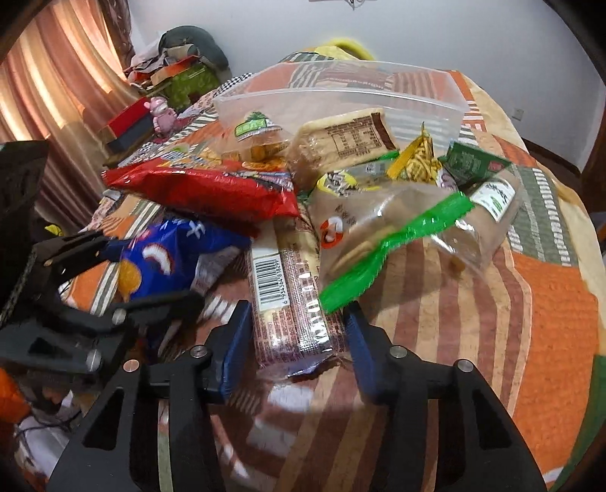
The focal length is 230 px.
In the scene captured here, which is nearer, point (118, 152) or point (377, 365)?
point (377, 365)

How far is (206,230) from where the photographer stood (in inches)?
4.65

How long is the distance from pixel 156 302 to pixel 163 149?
0.46 m

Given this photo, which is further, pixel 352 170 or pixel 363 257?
pixel 352 170

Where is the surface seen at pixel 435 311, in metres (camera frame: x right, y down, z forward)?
(0.076, 0.033, 0.109)

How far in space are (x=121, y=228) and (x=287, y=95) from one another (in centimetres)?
34.6

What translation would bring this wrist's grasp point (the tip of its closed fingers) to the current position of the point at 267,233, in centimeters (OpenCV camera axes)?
(-1.8, -4.7, 0.5)

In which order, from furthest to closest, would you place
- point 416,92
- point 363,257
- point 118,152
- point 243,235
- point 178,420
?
point 118,152 > point 416,92 > point 243,235 > point 363,257 > point 178,420

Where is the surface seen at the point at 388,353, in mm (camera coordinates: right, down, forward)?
(34, 38, 76)

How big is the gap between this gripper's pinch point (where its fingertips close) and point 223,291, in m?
0.05

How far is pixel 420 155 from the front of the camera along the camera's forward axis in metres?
0.13

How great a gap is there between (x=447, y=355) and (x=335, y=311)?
63mm

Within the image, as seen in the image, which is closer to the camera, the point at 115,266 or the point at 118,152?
the point at 115,266

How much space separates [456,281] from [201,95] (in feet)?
4.76

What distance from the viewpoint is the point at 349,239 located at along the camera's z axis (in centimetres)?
9.4

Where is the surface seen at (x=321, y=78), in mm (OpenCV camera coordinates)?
(37, -255, 274)

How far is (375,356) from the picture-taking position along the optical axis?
0.08m

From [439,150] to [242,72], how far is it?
6.037 feet

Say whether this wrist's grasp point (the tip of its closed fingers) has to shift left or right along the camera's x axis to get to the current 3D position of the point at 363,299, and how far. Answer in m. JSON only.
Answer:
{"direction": "right", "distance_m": 0.037}

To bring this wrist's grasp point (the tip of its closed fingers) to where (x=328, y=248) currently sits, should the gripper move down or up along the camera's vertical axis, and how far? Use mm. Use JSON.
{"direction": "up", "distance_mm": 38}

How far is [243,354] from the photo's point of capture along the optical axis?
0.09m

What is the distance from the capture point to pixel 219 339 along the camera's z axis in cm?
8.7

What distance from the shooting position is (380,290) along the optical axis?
12.7 cm

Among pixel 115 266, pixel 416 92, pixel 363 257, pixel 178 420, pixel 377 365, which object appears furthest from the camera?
pixel 416 92

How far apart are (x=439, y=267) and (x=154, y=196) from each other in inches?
6.71

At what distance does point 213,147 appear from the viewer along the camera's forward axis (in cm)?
19.0

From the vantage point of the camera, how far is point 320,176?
0.14 metres
